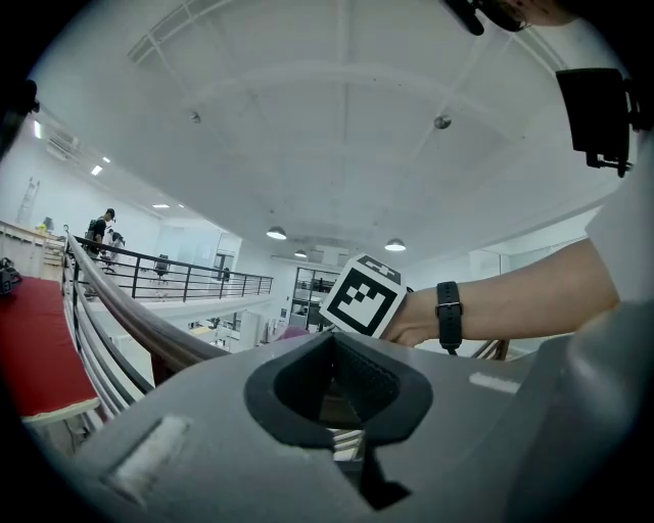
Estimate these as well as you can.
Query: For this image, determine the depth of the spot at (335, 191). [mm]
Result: Its depth is about 3850 mm.
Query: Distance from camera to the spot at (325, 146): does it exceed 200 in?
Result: no
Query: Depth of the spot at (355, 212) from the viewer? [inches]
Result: Somewhere near 182.5 in.
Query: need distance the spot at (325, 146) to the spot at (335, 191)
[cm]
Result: Just about 137.8 cm.
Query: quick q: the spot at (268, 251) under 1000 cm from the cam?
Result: yes
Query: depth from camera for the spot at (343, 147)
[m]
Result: I'd say 2.511 m.
